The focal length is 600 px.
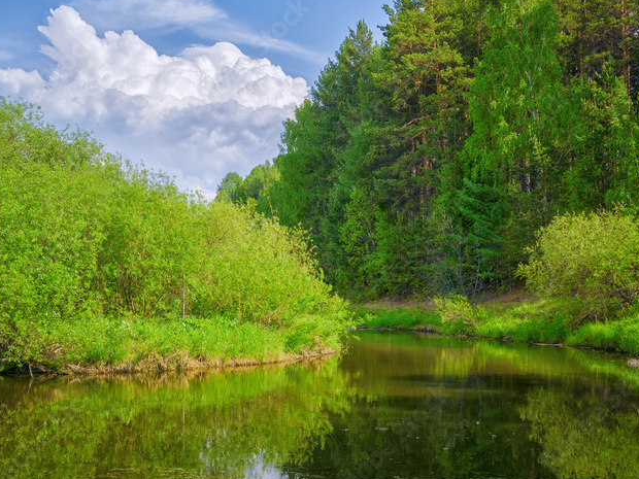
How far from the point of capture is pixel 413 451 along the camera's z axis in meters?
11.4

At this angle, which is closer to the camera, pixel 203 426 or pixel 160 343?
pixel 203 426

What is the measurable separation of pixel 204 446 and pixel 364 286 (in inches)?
1787

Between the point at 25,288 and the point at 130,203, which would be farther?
the point at 130,203

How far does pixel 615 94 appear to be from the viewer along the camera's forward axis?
113 feet

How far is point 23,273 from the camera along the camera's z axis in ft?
64.0

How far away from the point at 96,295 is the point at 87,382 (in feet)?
12.7

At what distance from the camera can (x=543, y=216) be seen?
38.4 meters

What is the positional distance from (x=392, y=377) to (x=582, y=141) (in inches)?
901

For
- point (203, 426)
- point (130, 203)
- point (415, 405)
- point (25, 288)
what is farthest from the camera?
point (130, 203)

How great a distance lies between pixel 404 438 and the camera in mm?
12335

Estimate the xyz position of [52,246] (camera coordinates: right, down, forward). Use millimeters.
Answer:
(-9458, 264, 21100)

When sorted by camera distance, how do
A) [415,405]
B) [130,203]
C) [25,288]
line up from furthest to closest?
[130,203]
[25,288]
[415,405]

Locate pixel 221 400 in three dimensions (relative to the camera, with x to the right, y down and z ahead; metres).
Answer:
(-2.67, 4.37, 16.10)

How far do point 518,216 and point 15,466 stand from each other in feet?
120

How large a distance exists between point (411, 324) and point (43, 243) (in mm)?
28295

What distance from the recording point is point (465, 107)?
4971 cm

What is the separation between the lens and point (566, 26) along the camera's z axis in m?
45.1

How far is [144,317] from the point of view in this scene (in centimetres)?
2432

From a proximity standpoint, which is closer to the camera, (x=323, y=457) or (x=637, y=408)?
(x=323, y=457)

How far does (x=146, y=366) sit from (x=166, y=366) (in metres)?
0.67

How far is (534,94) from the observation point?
136 feet

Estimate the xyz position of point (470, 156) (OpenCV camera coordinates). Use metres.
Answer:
(11.21, -6.16, 45.15)
